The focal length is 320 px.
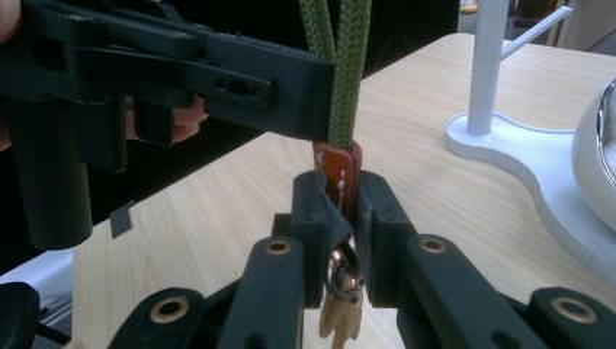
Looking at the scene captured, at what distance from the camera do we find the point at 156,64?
8.3 centimetres

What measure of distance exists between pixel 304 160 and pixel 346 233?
0.25 m

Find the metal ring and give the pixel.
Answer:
(343,277)

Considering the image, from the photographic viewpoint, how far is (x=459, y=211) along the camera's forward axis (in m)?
0.25

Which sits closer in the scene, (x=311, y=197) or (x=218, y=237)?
(x=311, y=197)

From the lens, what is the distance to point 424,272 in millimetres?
62

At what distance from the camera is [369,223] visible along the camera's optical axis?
83 mm

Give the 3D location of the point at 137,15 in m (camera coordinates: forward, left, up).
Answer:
(0.119, 0.065, 0.061)

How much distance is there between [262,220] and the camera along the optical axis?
0.950ft

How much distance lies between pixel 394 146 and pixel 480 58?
10.8 centimetres

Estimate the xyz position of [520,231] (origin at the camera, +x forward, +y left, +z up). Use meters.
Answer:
(0.224, -0.153, -0.040)

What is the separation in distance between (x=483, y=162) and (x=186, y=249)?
27.8 centimetres

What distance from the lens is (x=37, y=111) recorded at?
11.4cm

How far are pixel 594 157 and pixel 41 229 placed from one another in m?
0.27

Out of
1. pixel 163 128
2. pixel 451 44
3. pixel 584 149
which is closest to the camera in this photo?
pixel 163 128

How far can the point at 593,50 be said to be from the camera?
1.51m

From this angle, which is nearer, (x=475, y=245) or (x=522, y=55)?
(x=475, y=245)

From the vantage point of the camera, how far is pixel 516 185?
0.25 metres
